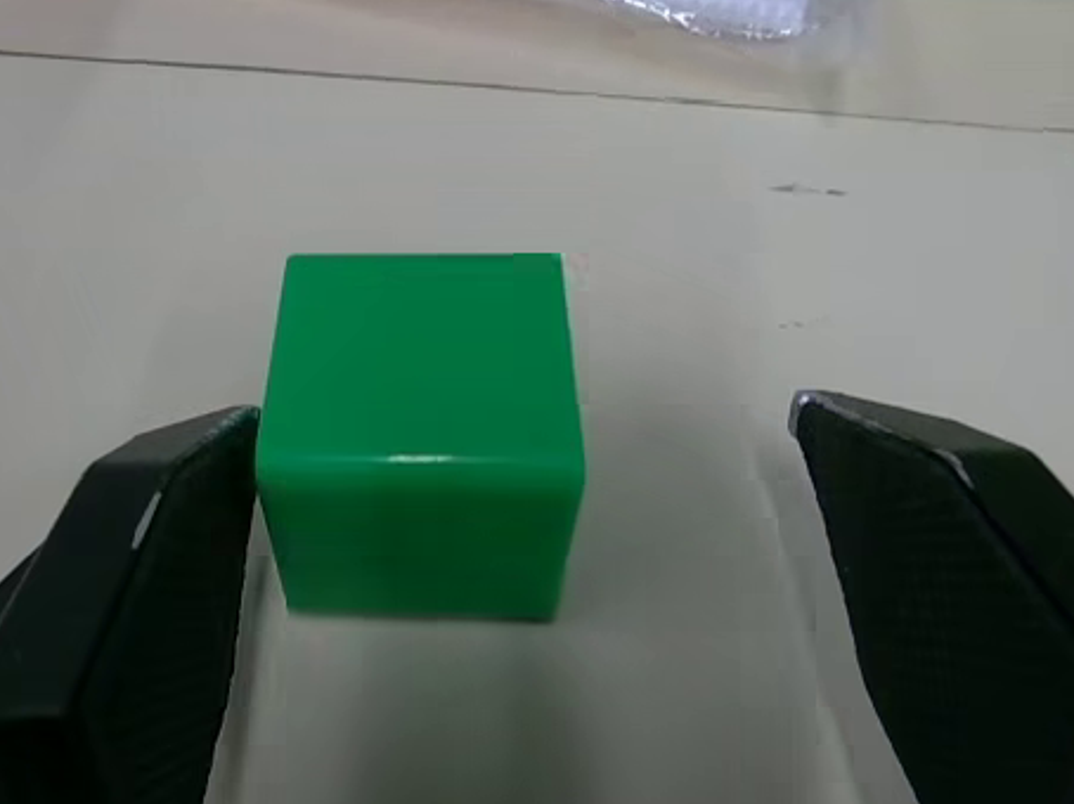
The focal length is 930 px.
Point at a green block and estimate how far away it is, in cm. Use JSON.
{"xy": [419, 462], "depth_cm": 8.3}
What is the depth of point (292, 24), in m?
0.193
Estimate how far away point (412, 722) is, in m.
0.098
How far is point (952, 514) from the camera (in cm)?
7.1
